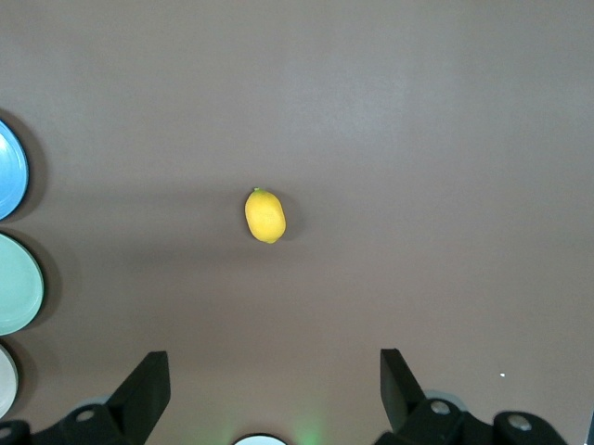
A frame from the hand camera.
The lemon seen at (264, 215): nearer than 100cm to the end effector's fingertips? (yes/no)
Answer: yes
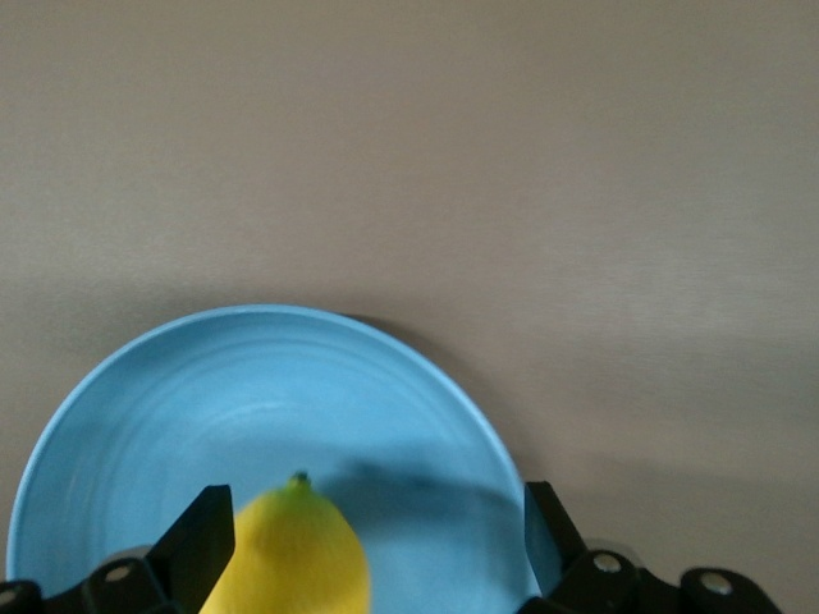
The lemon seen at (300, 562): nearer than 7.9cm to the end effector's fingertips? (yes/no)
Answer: yes
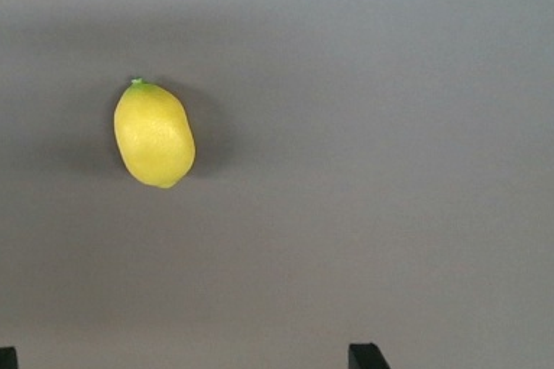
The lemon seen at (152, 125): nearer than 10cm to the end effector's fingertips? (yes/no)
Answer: no
